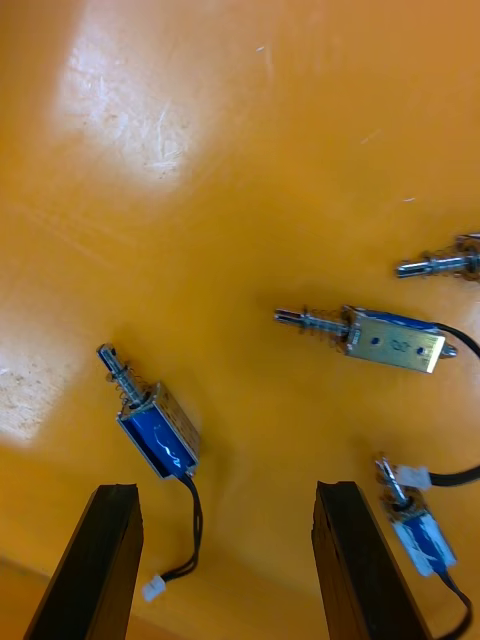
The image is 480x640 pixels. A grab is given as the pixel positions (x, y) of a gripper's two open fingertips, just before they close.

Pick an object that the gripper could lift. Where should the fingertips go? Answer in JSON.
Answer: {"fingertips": [[119, 448], [212, 403]]}

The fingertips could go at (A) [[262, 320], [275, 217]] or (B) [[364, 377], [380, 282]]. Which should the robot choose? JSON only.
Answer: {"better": "B", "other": "misses"}

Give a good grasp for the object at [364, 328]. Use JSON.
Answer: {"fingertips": [[339, 377], [364, 272]]}

